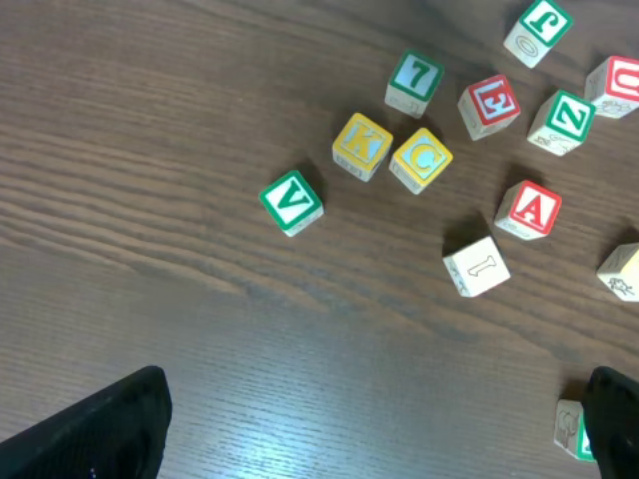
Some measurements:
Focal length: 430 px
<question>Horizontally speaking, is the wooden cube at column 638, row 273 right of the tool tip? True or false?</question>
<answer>True.</answer>
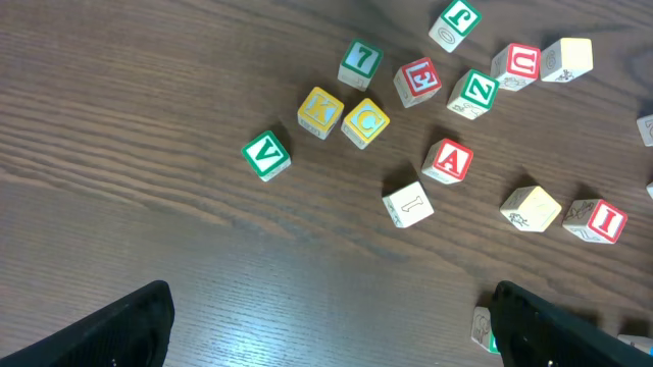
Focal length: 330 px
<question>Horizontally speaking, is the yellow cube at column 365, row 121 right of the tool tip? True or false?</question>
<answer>True.</answer>
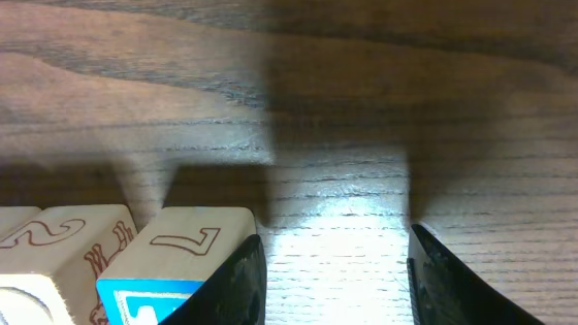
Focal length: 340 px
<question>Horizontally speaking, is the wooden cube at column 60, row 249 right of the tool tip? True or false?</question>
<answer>False.</answer>
